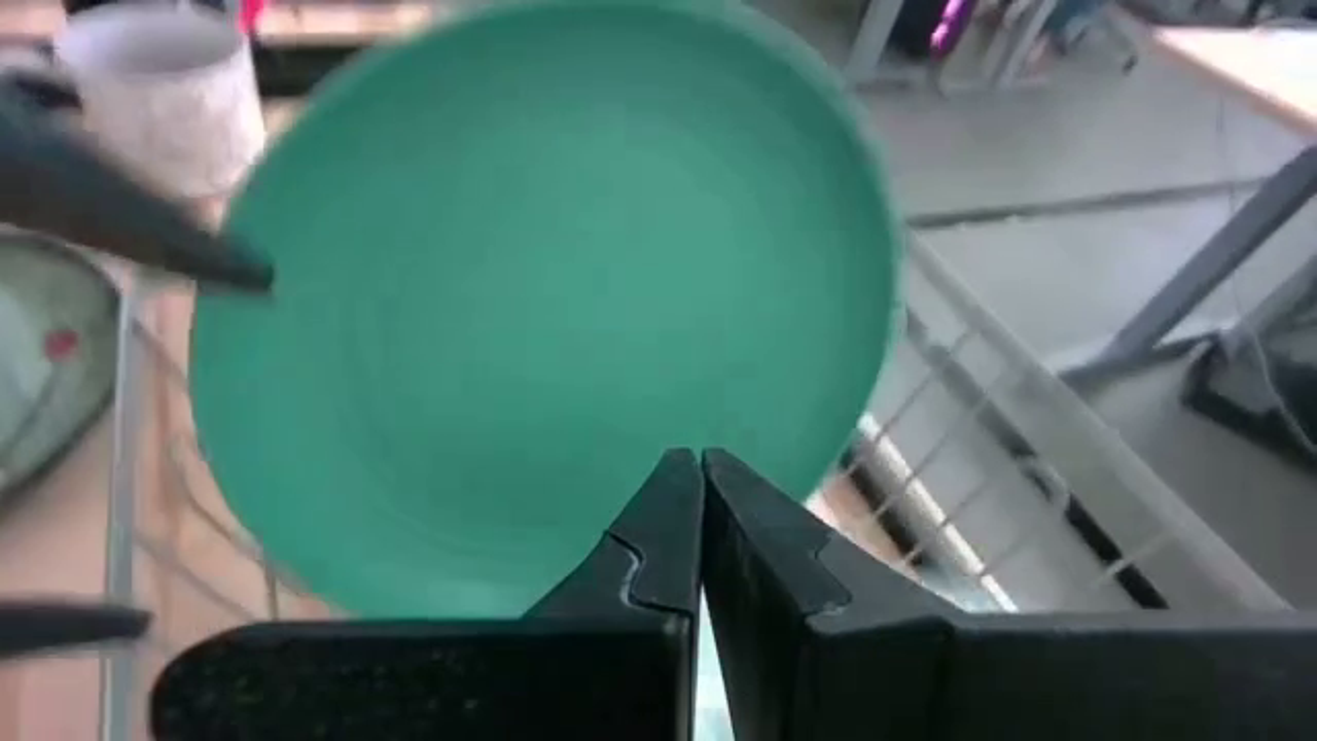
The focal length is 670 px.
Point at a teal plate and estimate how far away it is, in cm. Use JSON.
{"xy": [558, 309], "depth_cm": 23.3}
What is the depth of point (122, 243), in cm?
11.7
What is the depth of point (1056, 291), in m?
2.113
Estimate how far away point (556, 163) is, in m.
0.207
